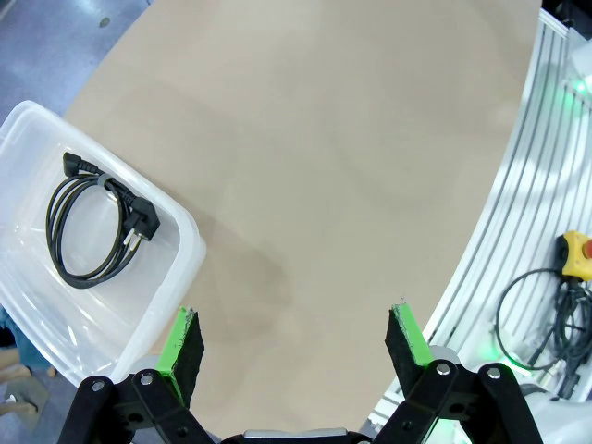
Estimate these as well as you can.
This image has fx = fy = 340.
Operator: What distance separates the surface at [97, 139] from the camera? Measure in mm.
Robot: Around 411mm.
Operator: How far back from the lens is the surface at [243, 147]? Measure in mm.
Robot: Around 397mm.
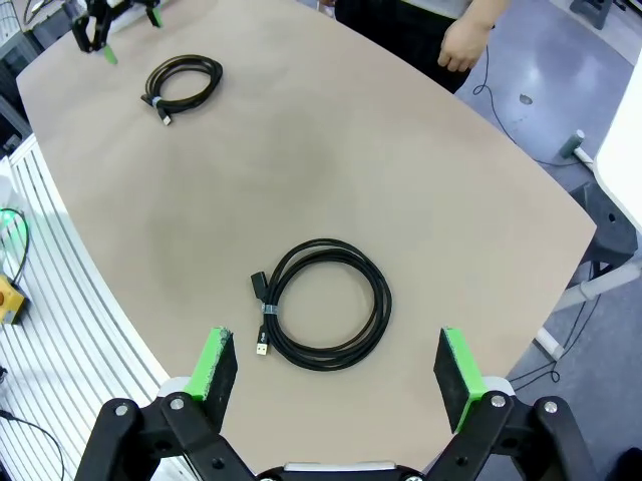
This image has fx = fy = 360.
Operator: What distance separates the surface at [526, 110] from the camera? Measure in mm.
Robot: Around 1602mm.
Operator: How far back from the lens is the surface at [183, 50]? Measure in mm.
Robot: Around 600mm.
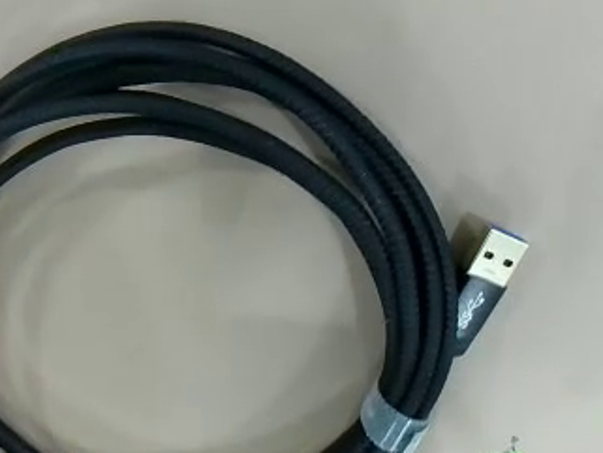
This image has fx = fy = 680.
Operator: What distance separates the surface at [590, 151] from the camera? Measure in mm.
Robot: Around 157mm.
Operator: How far back from the lens is the surface at [513, 420]? Measure in mm.
Robot: Around 178mm.
